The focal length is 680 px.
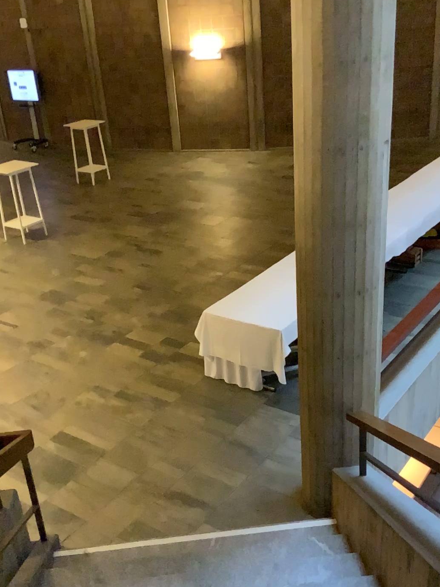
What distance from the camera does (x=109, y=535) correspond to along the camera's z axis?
466 centimetres

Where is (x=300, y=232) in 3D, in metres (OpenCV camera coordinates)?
(0.46, -0.35, 3.94)

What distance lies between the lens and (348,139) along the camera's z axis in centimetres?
368

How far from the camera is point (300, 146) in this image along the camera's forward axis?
3731 millimetres

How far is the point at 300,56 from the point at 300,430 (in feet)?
7.78

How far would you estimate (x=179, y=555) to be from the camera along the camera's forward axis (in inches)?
167

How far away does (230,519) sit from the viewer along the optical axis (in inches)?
189

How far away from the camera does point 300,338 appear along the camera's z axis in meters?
4.29

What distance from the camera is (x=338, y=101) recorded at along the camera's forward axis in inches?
142

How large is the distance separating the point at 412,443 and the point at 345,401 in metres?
1.27

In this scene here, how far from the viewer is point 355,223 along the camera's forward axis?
3836 mm

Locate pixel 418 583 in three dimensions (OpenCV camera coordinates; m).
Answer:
(0.85, 1.24, 2.87)

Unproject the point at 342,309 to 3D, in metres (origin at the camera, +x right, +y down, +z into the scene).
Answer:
(0.73, 0.09, 4.09)

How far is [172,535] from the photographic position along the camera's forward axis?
4.62 metres
